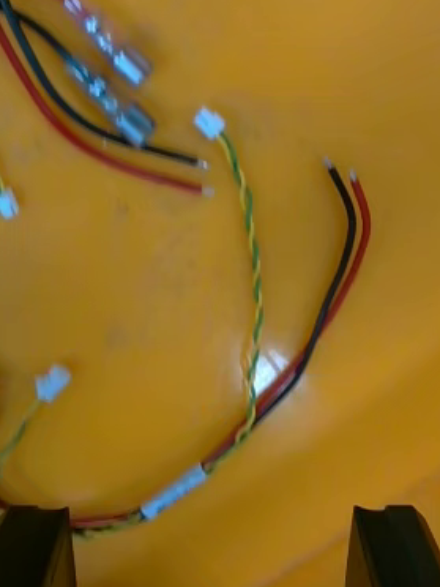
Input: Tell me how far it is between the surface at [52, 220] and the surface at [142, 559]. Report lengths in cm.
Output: Approx. 12.6 cm
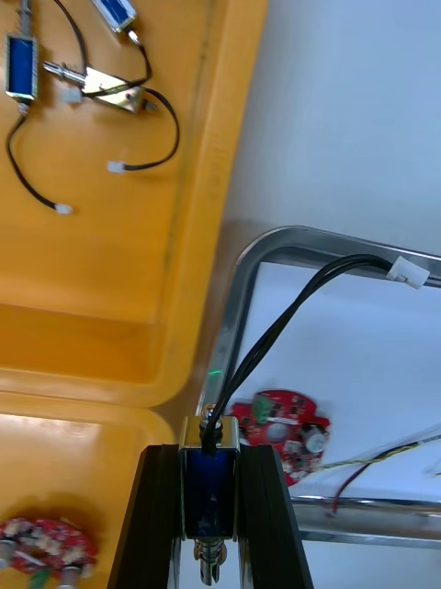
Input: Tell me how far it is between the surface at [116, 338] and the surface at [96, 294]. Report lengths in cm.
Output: Approx. 3.4 cm
